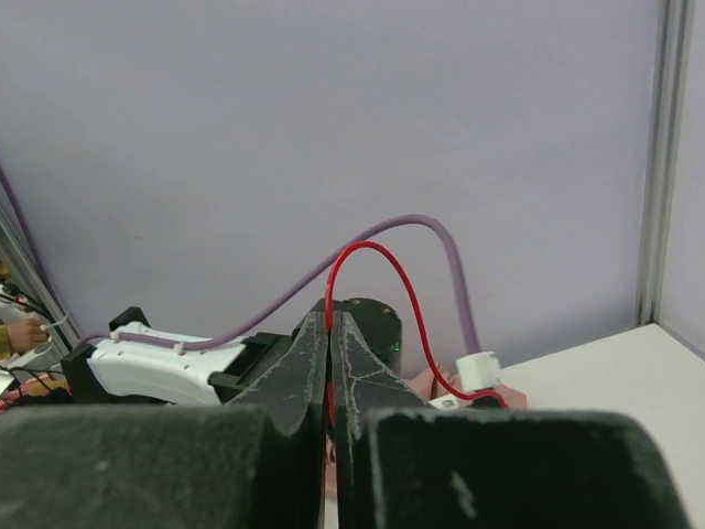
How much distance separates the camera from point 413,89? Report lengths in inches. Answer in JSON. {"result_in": 27.5}
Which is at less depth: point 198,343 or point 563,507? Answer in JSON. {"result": "point 563,507"}
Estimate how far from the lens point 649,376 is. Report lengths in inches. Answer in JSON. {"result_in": 32.9}
